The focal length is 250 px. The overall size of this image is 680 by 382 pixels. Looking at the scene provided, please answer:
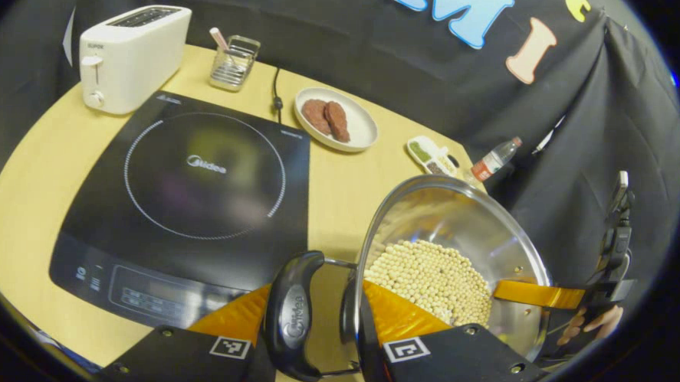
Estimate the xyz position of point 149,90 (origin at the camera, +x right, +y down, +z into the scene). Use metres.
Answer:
(-0.336, -0.192, 0.298)

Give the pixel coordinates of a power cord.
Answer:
[278,106]

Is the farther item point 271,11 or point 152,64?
point 271,11

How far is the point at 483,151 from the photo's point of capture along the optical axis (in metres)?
0.996

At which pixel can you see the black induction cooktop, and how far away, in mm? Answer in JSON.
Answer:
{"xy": [192, 191], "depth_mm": 238}

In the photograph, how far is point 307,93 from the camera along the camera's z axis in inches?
20.93

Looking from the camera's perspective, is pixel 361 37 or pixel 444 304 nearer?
pixel 444 304

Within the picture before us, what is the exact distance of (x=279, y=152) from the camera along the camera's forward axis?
345mm

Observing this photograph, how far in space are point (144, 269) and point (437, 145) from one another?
85.4 centimetres

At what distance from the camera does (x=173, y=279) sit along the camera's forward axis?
0.176 m

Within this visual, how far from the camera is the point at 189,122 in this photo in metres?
0.287

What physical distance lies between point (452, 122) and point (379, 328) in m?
0.940

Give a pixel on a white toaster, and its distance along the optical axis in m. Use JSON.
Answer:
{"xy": [134, 57], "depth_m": 0.203}

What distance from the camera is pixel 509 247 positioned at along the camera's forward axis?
9.93 inches

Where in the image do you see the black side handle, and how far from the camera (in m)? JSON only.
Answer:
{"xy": [291, 318], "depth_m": 0.087}

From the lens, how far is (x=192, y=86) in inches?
15.61

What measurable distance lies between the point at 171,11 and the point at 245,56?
7.84 inches

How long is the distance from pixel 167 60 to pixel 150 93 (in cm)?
8.2

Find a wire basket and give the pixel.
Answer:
(234,61)

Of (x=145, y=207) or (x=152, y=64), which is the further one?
(x=152, y=64)

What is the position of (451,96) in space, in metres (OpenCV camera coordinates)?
(0.406, -0.366, 0.745)

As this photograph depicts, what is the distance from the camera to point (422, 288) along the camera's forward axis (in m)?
0.215

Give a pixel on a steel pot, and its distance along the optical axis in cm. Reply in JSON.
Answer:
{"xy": [445, 222], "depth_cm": 25.9}
